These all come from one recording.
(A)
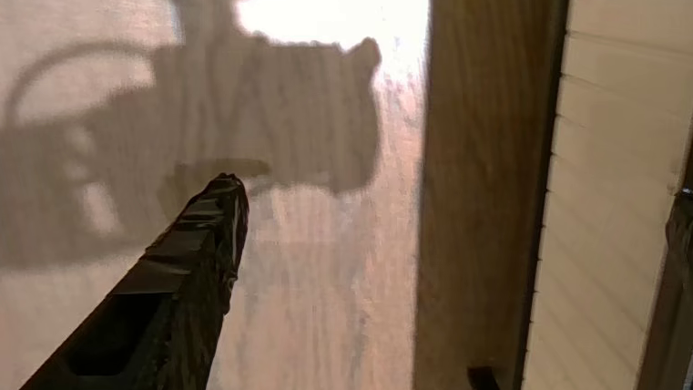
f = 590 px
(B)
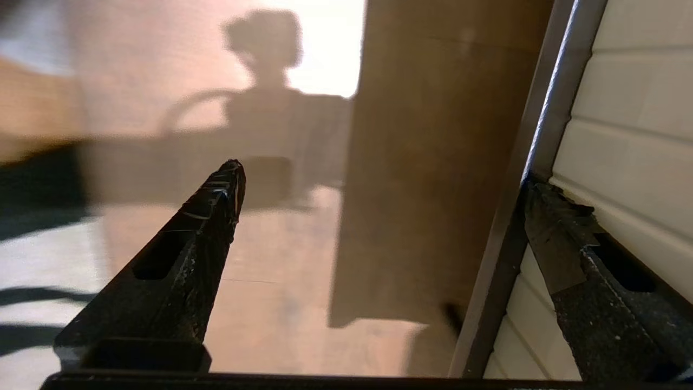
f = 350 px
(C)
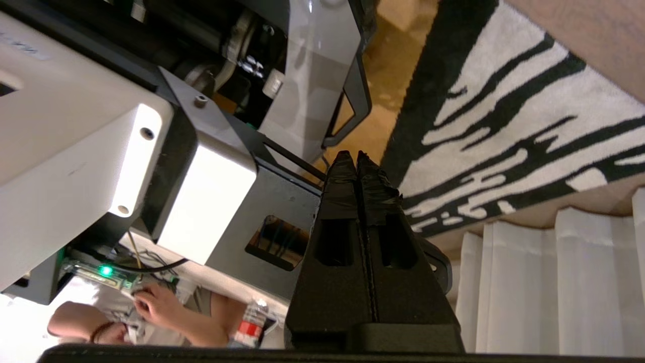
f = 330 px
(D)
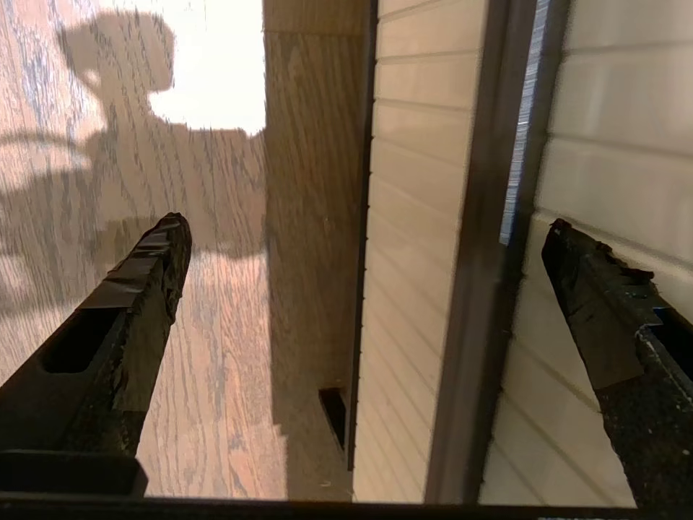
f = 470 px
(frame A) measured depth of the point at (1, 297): 17.1 inches
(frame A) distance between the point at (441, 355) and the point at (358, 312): 3.3 inches
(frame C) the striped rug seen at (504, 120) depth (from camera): 27.2 inches
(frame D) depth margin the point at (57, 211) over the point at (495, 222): 8.0 inches
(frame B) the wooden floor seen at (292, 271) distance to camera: 17.3 inches
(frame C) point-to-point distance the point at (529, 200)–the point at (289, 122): 29.4 inches
